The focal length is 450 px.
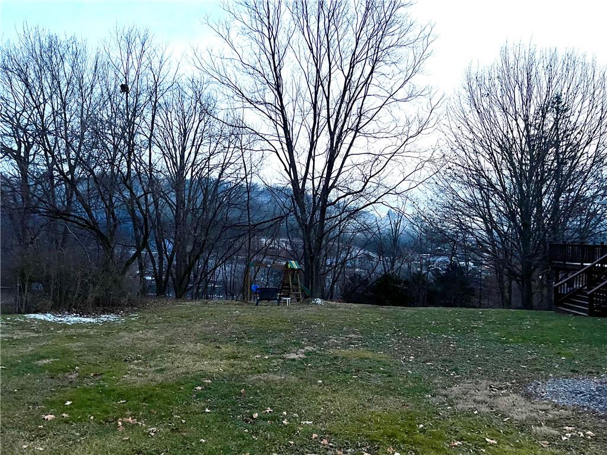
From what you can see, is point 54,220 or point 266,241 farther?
point 266,241

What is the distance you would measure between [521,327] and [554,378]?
3.96m

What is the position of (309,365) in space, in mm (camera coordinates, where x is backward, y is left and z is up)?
(-6082, -84, -1863)

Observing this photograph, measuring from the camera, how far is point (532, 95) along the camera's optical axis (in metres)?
19.3

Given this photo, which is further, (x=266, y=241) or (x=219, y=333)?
(x=266, y=241)

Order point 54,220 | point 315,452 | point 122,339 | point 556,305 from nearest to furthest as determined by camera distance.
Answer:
point 315,452
point 122,339
point 556,305
point 54,220

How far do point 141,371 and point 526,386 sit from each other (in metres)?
4.60

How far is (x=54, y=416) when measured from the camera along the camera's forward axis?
3.97 metres

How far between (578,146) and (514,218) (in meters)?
3.91

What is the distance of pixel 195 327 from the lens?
889 centimetres

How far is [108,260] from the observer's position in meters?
11.5

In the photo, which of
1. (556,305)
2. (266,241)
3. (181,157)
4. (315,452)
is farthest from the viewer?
(266,241)

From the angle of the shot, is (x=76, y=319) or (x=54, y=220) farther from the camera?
(x=54, y=220)

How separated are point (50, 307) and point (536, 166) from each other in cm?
1848

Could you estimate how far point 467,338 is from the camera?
819 centimetres

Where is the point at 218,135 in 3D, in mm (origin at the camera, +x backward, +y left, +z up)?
(-18734, 3543, 3839)

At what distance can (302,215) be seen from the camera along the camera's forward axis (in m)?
16.4

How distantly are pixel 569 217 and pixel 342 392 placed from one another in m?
17.9

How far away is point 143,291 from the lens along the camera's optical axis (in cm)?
1393

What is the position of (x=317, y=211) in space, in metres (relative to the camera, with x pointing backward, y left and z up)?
(-16.97, -0.53, 0.61)

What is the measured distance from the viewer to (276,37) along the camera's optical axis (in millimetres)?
16406

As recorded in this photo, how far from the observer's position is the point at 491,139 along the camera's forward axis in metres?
20.2

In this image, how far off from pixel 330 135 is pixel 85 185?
928 centimetres
